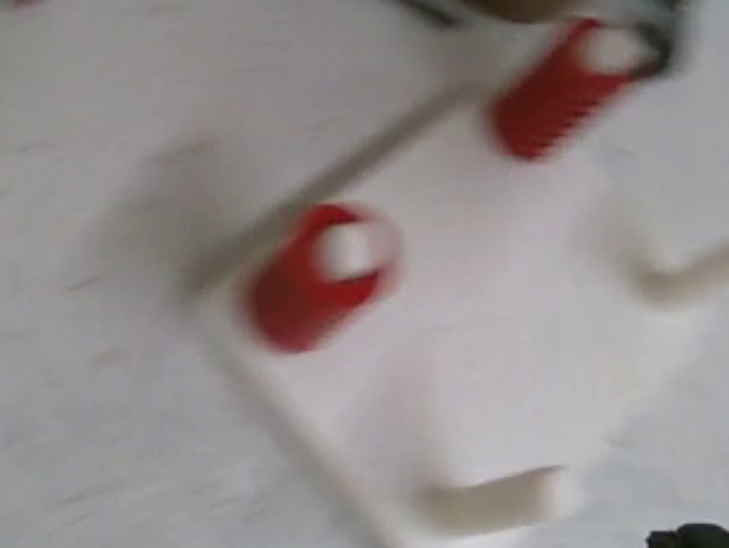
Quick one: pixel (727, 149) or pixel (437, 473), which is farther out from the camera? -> Pixel (727, 149).
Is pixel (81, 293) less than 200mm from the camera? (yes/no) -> No.
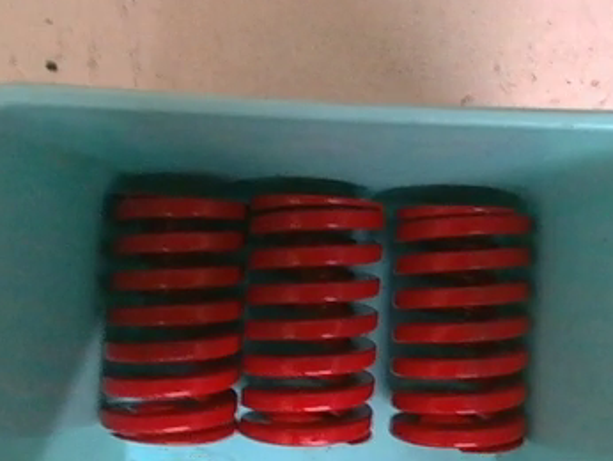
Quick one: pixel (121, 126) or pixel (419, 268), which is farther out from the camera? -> Pixel (419, 268).
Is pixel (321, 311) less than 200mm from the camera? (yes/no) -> Yes.
